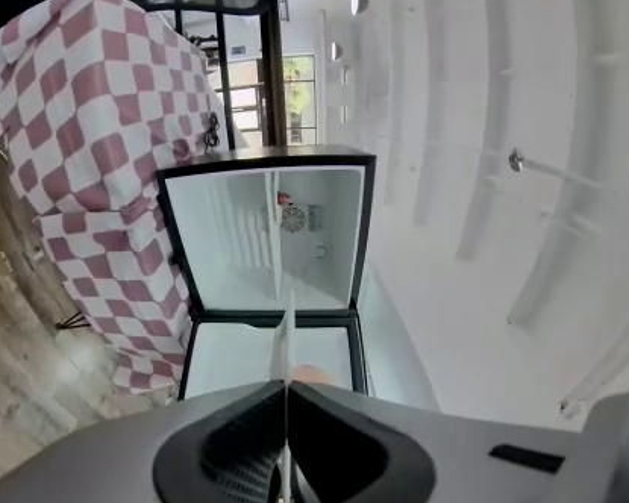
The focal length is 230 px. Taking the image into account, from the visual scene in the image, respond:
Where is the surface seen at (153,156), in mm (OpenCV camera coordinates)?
(-361, -227, 434)

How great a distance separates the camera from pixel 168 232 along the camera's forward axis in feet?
1.609

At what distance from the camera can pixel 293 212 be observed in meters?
0.686

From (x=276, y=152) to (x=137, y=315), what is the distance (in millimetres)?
535

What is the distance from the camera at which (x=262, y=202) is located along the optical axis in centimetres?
68.0

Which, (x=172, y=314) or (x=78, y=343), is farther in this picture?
(x=78, y=343)

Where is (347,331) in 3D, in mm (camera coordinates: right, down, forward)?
(88, 203, 565)

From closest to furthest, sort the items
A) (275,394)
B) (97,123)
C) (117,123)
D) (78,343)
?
(275,394)
(97,123)
(117,123)
(78,343)

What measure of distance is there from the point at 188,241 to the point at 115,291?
0.227 m

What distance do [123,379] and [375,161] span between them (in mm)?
1014

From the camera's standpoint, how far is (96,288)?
0.427 m

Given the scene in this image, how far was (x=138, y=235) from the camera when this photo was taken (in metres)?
0.387

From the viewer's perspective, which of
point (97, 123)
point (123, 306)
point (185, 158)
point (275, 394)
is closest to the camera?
point (275, 394)

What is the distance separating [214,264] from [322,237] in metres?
0.354

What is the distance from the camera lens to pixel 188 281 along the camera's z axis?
55.2 centimetres

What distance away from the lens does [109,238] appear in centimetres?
36.7

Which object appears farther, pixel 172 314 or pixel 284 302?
pixel 284 302

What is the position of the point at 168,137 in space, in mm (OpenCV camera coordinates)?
(-368, -307, 495)

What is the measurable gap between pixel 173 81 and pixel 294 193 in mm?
478

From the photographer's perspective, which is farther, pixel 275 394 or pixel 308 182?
pixel 308 182

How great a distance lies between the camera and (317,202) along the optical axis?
686 mm

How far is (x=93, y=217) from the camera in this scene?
33.7 cm

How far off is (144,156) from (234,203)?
300mm
